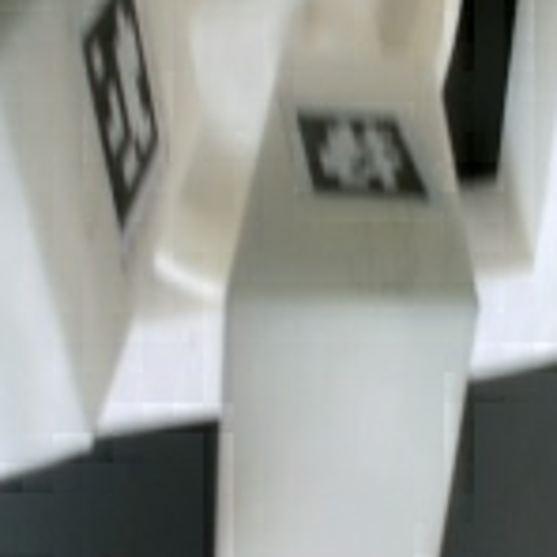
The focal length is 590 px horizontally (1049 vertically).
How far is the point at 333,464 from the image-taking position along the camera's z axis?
8.3 cm

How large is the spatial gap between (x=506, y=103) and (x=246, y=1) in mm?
83

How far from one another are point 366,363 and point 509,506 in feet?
0.627

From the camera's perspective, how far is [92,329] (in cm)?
9.6

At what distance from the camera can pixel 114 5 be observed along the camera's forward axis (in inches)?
4.28

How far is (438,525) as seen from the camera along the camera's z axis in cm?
8.9

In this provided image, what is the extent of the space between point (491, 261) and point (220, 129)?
0.081 meters

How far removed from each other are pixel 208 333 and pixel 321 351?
3.56 inches

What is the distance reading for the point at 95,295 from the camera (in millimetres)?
97

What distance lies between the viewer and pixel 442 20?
0.468 ft

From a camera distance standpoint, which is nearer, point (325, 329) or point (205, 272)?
point (325, 329)

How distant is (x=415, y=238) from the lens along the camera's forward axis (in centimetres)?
8.6

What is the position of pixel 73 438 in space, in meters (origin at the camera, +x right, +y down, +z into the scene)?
(-0.031, 0.014, 0.093)

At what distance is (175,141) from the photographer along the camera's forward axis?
0.132 m

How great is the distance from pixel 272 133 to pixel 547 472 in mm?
186

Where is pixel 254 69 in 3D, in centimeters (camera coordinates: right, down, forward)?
(-0.7, -3.3, 16.7)

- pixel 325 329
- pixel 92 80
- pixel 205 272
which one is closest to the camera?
pixel 325 329

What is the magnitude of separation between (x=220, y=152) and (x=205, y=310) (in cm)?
2.7

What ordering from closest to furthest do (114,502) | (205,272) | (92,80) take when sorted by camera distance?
(92,80) < (205,272) < (114,502)

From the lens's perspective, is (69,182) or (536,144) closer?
(69,182)

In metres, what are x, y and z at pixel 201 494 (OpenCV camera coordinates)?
(-0.029, 0.046, 0.226)

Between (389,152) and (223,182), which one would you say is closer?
(389,152)

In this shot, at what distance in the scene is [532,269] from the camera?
0.547ft
